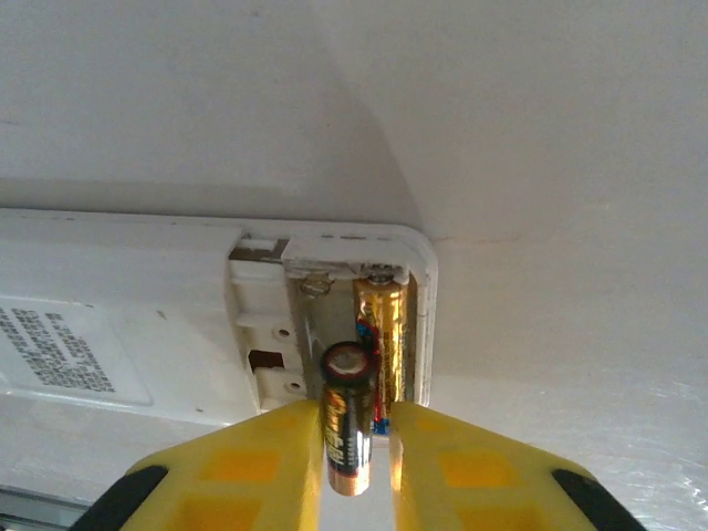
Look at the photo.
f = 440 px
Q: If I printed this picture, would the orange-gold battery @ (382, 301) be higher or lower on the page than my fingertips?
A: Higher.
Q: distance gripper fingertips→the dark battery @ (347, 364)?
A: 21 millimetres.
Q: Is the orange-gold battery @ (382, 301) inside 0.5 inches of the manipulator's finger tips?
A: No.
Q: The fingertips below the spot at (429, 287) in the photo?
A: Yes.
